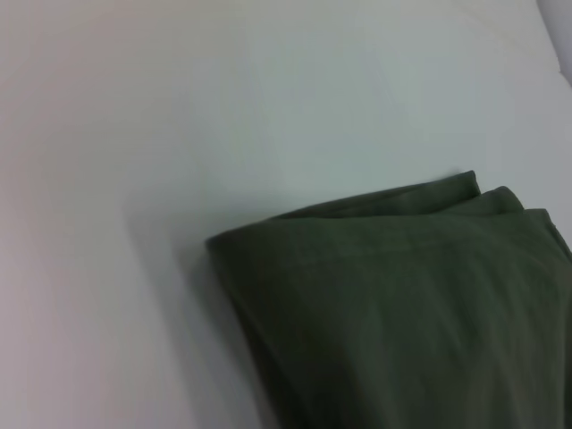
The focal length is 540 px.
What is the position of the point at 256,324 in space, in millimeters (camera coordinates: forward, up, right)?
(185, -36, -8)

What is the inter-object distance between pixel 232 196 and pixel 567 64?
67.7 centimetres

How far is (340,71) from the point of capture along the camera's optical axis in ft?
0.99

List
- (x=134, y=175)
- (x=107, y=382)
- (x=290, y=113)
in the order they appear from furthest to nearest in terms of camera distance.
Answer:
(x=290, y=113) → (x=134, y=175) → (x=107, y=382)

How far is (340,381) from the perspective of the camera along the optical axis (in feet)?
0.57

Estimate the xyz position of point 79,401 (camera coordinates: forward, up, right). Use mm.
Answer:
(145, -49, -53)

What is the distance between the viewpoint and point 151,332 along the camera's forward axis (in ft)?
0.54

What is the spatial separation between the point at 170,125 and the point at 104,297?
0.231 feet

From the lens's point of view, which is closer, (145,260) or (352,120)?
(145,260)

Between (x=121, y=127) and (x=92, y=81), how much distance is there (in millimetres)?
18

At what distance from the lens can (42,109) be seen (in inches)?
6.51

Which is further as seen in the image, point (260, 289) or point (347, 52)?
point (347, 52)

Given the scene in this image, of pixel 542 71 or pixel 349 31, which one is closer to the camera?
pixel 349 31

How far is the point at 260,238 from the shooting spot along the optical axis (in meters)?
0.19

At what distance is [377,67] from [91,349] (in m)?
0.25

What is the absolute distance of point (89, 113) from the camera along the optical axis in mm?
177

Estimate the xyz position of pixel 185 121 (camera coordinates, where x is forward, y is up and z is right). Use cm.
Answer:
(20.5, 3.6, -3.6)

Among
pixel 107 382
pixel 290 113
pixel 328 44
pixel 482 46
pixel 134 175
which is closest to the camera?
pixel 107 382

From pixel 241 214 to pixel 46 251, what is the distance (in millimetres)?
77

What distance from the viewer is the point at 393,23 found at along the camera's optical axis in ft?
1.23

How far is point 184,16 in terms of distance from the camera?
0.739 ft

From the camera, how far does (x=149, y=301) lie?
0.553ft

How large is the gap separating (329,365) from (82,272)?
0.08 m
